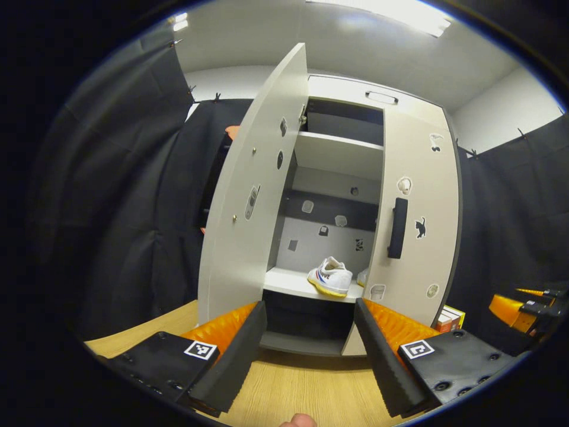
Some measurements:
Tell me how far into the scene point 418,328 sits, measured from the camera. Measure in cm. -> Approximately 7.4cm
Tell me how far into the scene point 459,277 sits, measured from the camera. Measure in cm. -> Approximately 59.8cm
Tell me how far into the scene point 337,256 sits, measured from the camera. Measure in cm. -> Approximately 66.4cm
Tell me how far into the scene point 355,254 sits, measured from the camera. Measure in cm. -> Approximately 65.5cm
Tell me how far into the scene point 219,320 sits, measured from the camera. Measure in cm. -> Approximately 10.6cm
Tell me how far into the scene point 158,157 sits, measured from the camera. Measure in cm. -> Approximately 74.6cm
